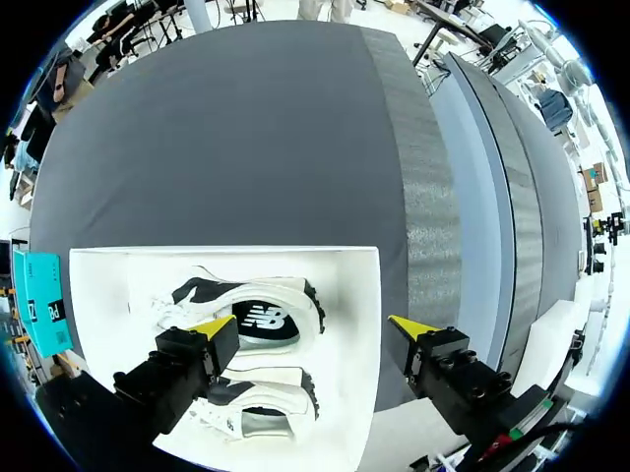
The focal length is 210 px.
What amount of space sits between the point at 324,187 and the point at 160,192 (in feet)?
0.910

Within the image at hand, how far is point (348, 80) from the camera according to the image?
32.4cm

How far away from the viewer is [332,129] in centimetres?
31.0

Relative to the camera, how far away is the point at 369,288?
16.0cm

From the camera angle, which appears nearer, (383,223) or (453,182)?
(383,223)

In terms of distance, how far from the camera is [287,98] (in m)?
0.309

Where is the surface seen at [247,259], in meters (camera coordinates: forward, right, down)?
(0.282, -0.092, 0.025)

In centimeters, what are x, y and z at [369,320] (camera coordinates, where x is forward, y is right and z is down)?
(16.1, 4.7, 6.6)

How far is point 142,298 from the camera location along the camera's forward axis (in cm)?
26.0

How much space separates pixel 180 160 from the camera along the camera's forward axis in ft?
0.936

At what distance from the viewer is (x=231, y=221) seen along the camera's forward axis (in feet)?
0.939

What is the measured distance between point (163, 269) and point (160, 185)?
0.145m

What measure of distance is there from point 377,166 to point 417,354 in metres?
0.300

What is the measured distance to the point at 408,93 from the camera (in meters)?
0.337

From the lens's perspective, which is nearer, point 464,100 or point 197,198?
point 197,198

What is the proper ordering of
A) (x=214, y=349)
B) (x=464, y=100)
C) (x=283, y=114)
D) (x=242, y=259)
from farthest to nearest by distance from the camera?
(x=464, y=100), (x=283, y=114), (x=242, y=259), (x=214, y=349)

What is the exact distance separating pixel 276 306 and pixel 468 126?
743mm

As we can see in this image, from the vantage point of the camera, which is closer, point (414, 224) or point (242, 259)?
point (242, 259)

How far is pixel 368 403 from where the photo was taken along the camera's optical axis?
0.489 ft

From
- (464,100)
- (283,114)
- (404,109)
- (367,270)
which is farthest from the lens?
(464,100)

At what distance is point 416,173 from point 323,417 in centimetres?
46.5

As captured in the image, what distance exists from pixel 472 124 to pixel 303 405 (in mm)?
811

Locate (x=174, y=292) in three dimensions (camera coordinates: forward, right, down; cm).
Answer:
(21.5, -17.5, 6.5)
